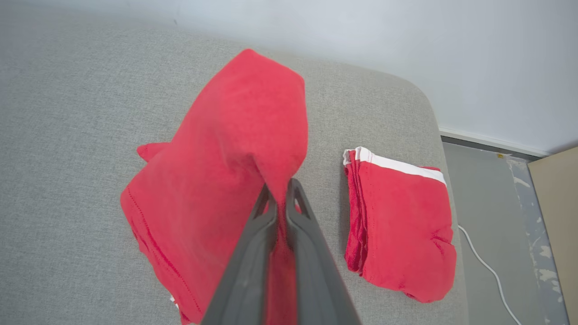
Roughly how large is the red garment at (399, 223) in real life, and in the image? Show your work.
Actual span ≈ 14.9 cm
Edge pixels: (399, 161), (401, 290)
Span in pixels = √((401 - 399)² + (290 - 161)²) = 129 px
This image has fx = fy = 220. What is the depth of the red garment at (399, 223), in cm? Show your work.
Depth = focal length · actual span / span in pixels = 220 · 14.9 / 129 = 25.4 cm
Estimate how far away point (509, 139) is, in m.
0.714
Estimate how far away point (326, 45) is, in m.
0.477
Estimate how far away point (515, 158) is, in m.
0.819
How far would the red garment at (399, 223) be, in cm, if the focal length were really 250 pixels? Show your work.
Depth = focal length · actual span / span in pixels = 250 · 14.9 / 129 = 28.9 cm
